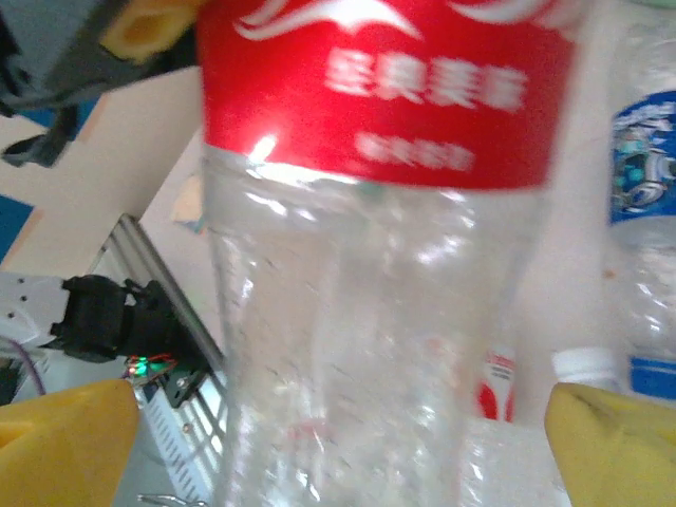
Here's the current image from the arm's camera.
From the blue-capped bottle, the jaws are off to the left as seen in the photo.
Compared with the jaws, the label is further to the right in the image.
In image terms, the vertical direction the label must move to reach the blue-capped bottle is down.
